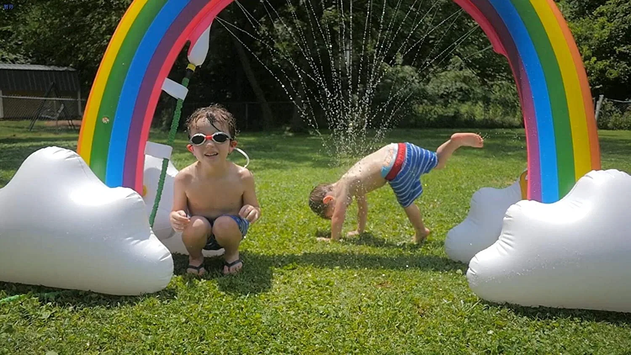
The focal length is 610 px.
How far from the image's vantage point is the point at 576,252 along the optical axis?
3256 millimetres

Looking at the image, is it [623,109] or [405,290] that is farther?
[623,109]

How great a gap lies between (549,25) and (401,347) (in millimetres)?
2272

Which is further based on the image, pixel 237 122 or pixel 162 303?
pixel 237 122

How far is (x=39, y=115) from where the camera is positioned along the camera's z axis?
63.1 ft

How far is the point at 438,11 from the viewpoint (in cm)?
1881

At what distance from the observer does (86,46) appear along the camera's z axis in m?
20.9

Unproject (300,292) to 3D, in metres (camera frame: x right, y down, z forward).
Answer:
(-0.09, 0.70, 3.68)

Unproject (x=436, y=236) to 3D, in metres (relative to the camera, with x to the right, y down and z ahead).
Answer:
(1.08, 0.53, 5.45)

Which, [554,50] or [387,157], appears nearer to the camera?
[554,50]

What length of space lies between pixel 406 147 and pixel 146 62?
2208mm

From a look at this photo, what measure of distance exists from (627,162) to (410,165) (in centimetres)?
840

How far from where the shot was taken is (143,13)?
13.4ft

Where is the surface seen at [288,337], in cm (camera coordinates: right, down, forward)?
(-14, 80, 305)

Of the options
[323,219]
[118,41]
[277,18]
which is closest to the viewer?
[118,41]

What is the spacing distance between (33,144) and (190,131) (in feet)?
36.9

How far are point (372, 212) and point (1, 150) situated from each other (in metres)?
9.08

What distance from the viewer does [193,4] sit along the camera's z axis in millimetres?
4082

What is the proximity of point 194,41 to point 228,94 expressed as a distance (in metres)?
17.9

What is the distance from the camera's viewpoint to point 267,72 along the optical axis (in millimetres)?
21188

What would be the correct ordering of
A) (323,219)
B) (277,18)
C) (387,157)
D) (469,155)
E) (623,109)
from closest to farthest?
(387,157)
(323,219)
(469,155)
(277,18)
(623,109)

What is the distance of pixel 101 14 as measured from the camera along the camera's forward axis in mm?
19922

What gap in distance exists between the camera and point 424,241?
5234 mm
